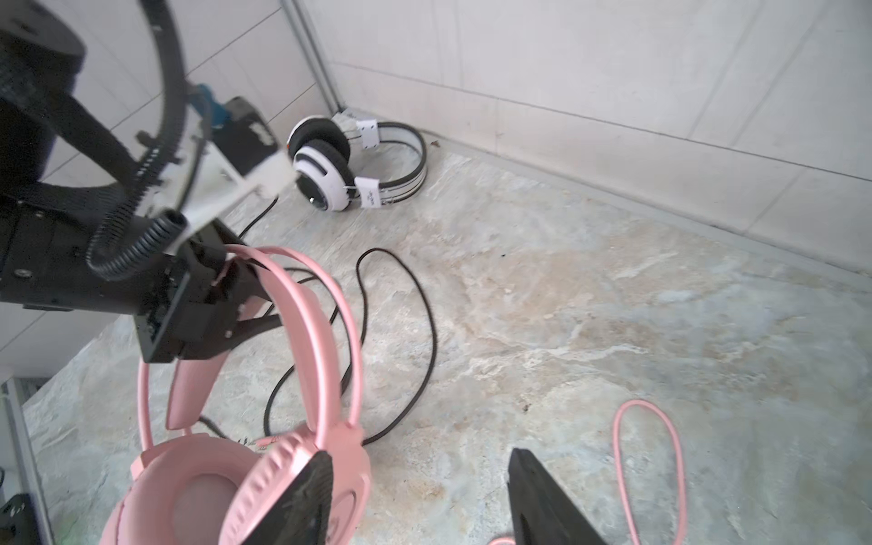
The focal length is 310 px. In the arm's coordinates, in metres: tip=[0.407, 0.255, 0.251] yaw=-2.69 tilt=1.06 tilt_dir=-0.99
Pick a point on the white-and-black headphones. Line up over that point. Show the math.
White-and-black headphones: pixel (330, 174)
Where the gripper would land: (472, 494)
Gap right in the picture ≈ -0.157 m
Gap up in the picture ≈ 0.363 m
Picture right, in the arm's axes = (cos(yaw), sin(yaw)) = (cos(-2.69), sin(-2.69)) = (-0.900, -0.436)
Picture up, in the arm's axes = (-sin(yaw), cos(yaw)) = (0.436, -0.900)
Move = gap right · picture right + gap up · picture up = -0.157 · (-0.900, -0.436) + 0.363 · (0.436, -0.900) = (0.300, -0.258) m
Goal = tip + move = (0.407, 0.255) + (0.300, -0.258) = (0.707, -0.003) m
Distance to move = √(0.300² + (-0.258)²) = 0.396 m
Lined up before the move (within 0.02 m)? 0.396 ≥ 0.02, so no
